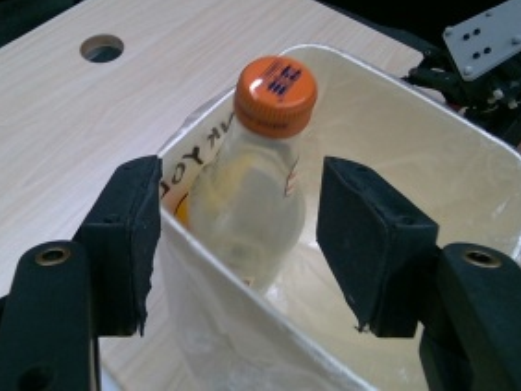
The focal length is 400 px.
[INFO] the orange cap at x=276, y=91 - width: 27 millimetres.
